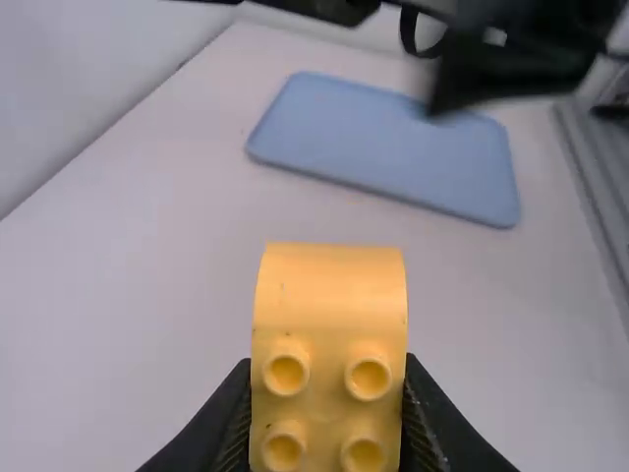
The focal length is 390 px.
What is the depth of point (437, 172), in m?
0.549
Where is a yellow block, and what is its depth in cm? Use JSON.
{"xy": [330, 310], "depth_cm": 7.8}
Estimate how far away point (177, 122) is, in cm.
54.0
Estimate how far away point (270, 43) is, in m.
0.757
